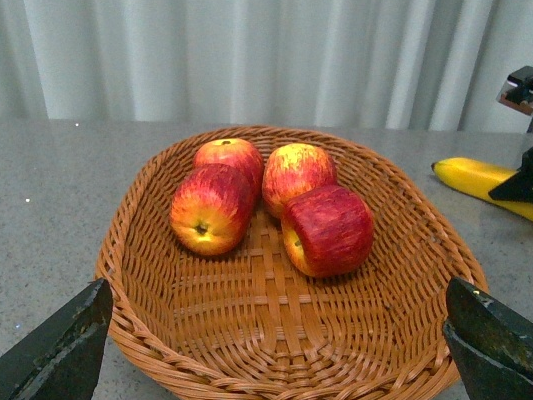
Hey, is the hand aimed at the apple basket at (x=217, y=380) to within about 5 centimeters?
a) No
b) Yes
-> a
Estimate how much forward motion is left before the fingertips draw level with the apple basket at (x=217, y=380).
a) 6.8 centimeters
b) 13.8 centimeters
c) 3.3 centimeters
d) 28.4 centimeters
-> c
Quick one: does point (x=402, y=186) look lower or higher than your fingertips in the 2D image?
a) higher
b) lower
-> a
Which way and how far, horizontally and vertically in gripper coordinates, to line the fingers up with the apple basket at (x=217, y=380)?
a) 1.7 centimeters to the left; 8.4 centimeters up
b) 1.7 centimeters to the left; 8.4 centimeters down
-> b
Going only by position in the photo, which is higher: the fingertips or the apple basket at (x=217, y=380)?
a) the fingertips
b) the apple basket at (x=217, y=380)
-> a
